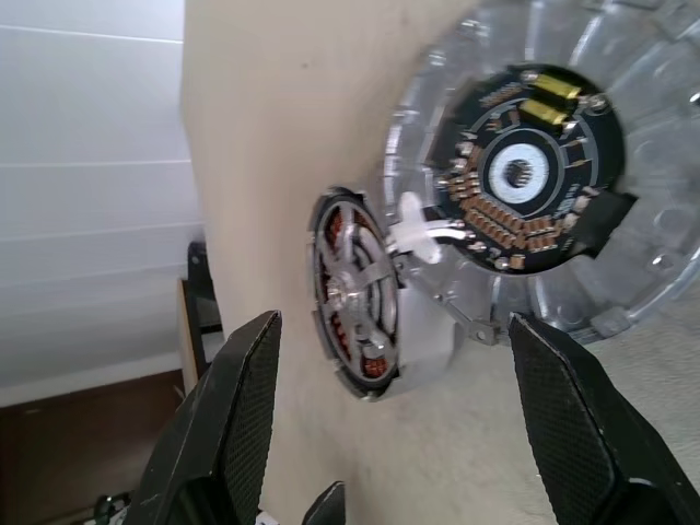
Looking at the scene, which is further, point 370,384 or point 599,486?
point 370,384

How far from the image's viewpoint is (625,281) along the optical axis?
0.097 metres

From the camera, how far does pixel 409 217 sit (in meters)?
0.137

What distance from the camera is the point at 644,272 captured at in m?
0.093

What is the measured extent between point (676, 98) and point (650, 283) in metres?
0.038

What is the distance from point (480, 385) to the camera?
0.146m

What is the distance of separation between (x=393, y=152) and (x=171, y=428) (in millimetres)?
105

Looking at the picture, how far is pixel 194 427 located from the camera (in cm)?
6.7

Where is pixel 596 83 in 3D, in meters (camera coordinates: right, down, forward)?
(0.055, -0.039, 0.096)

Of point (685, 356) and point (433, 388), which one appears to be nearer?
point (685, 356)

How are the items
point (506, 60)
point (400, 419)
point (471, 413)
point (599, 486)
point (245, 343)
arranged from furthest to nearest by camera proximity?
point (400, 419) > point (471, 413) > point (506, 60) > point (245, 343) > point (599, 486)

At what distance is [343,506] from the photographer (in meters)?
0.267

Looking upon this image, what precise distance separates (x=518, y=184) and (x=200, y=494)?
100mm

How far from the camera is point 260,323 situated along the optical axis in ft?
0.325

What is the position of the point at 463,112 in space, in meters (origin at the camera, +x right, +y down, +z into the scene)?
(0.033, -0.041, 0.123)

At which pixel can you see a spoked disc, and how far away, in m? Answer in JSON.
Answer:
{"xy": [353, 293], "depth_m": 0.188}

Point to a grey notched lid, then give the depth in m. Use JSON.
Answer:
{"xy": [548, 164], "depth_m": 0.108}

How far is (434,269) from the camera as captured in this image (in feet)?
0.445
